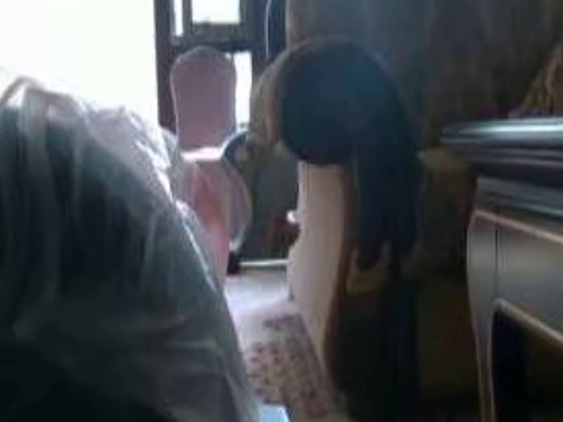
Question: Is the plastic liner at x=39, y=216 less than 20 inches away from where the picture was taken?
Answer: yes

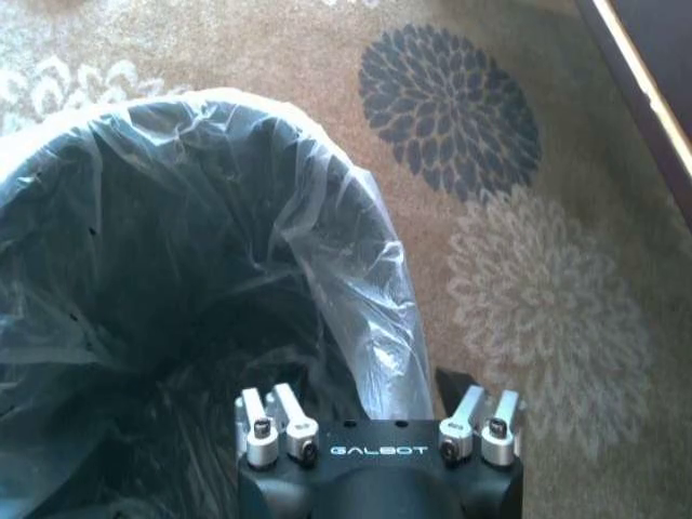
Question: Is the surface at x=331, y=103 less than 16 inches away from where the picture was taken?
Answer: no

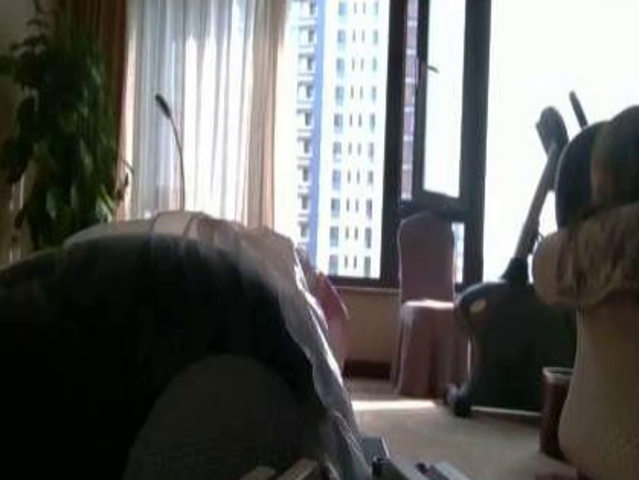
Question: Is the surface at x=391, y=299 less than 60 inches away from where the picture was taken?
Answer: no

